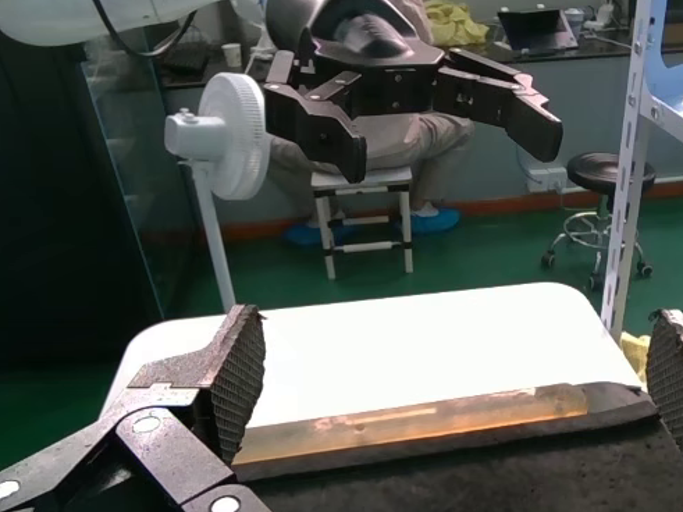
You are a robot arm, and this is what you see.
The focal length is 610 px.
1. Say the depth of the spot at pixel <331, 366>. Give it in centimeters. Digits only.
66.8
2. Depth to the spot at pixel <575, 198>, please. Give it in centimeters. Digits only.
278.5
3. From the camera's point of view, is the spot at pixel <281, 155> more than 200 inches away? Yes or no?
no
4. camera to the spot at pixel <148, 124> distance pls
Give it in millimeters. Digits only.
2144
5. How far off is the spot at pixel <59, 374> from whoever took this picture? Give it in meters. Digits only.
2.093
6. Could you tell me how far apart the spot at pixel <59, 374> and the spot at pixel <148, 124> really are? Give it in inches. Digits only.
34.4
